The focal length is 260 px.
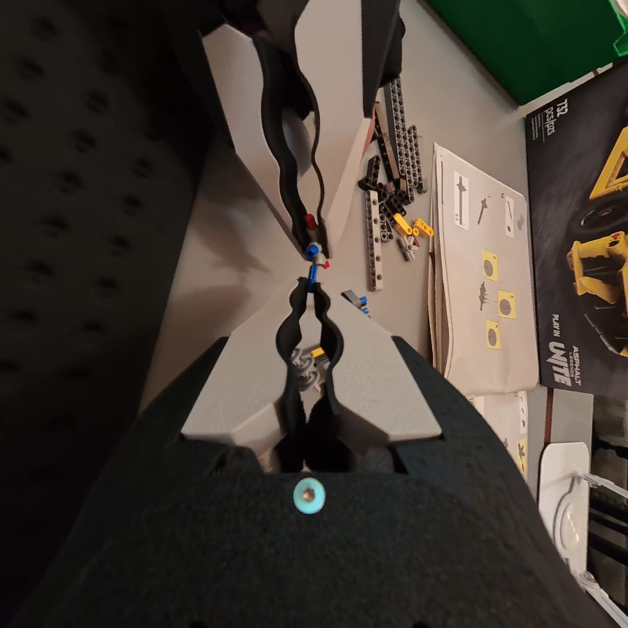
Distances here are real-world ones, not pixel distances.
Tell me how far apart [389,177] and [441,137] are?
10.2 centimetres

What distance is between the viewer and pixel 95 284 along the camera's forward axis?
0.124 m

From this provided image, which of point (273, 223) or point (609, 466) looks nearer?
point (273, 223)

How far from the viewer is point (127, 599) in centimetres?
3.8

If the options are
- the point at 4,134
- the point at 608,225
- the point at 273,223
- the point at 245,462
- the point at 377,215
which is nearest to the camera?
the point at 245,462

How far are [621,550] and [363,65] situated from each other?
86.73 inches

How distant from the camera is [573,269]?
0.335 meters

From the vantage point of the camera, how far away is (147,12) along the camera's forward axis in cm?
13.7

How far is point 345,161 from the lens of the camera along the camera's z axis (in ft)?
0.377

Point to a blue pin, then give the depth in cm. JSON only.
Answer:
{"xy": [312, 273], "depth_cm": 14.2}

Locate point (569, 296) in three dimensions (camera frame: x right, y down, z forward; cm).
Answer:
(32.9, -2.3, 33.9)

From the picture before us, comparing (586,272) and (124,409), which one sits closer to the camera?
(124,409)

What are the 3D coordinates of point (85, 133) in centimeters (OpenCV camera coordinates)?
(-10.7, -8.5, 12.3)

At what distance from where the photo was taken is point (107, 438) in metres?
0.125

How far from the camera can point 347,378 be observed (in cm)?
7.9

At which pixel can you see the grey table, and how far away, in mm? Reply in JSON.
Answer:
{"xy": [459, 102], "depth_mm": 302}

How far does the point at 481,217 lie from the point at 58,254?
1.241 feet

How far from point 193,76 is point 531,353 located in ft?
1.389

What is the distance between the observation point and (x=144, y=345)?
0.136m
